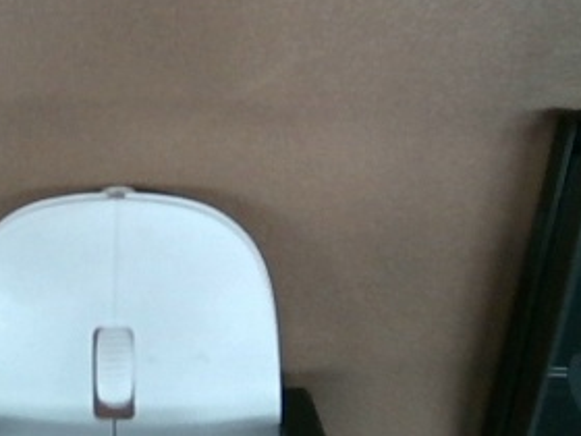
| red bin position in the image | Not in this picture |
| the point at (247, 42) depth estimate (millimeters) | 137 |
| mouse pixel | (117, 401) |
